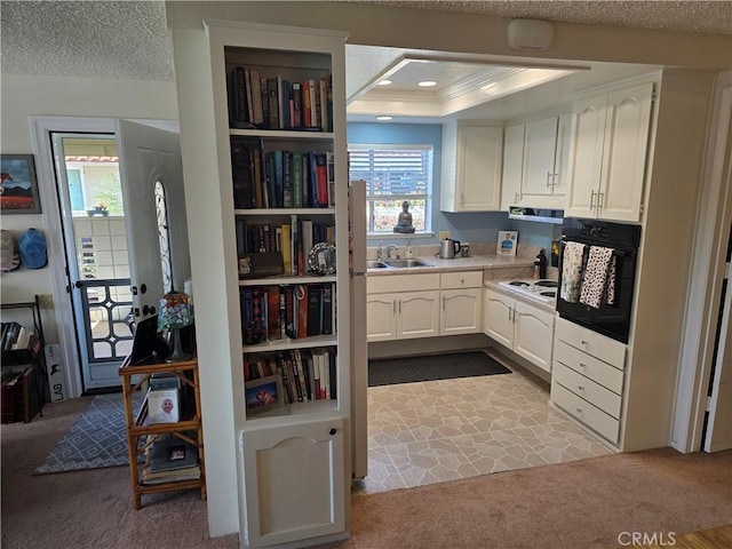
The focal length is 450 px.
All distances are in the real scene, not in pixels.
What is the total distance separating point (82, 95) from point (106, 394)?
2.31m

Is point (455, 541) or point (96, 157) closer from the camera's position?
point (455, 541)

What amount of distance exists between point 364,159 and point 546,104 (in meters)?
1.76

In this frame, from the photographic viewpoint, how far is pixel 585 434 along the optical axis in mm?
3008

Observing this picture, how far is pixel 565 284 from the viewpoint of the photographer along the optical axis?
9.98ft

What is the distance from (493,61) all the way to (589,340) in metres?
1.85

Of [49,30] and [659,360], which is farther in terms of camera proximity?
[659,360]

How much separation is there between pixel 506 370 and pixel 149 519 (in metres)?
3.04

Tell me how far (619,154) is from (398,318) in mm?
2177

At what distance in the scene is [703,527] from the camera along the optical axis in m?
2.16

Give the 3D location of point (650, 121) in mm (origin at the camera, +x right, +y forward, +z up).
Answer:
(1567, 2455, 842)

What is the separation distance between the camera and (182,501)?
237 centimetres

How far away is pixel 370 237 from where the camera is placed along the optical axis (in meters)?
4.55

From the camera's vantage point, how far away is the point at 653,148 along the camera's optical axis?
8.05ft

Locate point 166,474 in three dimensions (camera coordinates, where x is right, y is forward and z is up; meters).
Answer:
(-1.05, 2.34, -1.05)

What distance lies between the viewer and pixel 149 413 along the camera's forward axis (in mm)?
2271

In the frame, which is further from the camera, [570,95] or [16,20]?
[570,95]

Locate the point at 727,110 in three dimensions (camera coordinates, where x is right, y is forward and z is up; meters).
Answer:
(1.97, 2.42, 0.89)

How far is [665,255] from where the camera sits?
260cm

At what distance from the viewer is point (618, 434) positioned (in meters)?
2.78

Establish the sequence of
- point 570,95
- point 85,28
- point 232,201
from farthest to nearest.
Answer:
point 570,95 → point 85,28 → point 232,201

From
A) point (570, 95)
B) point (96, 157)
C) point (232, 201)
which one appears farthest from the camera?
point (96, 157)

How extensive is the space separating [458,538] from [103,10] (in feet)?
9.34
